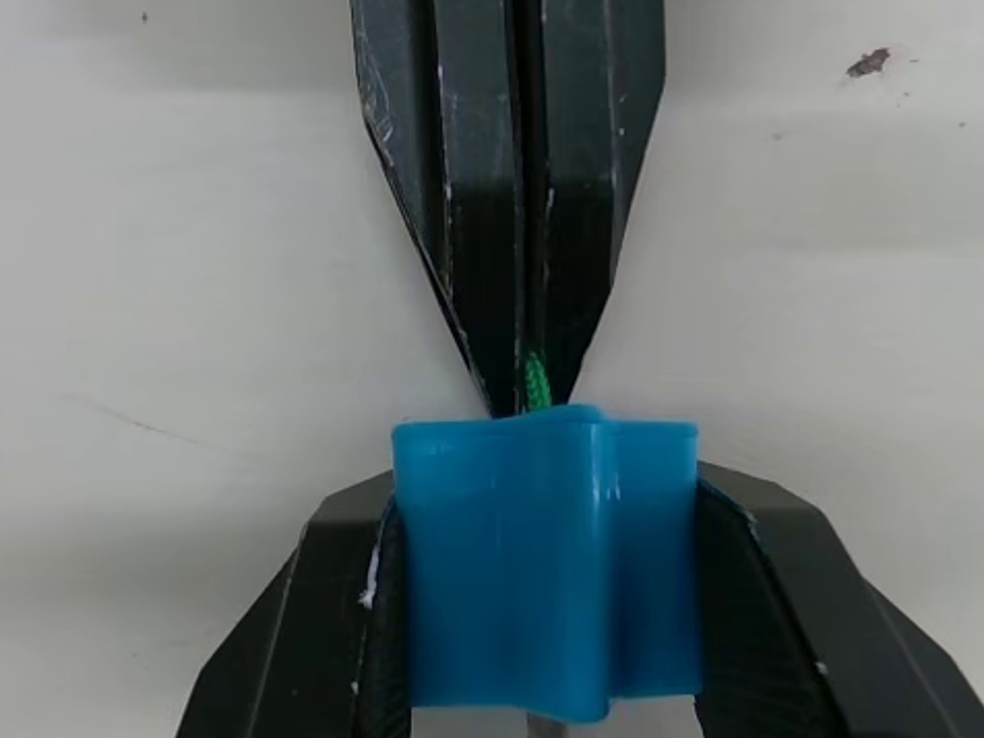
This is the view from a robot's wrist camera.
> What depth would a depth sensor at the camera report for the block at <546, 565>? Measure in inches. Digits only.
3.0
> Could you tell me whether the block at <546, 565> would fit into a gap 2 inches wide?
Yes
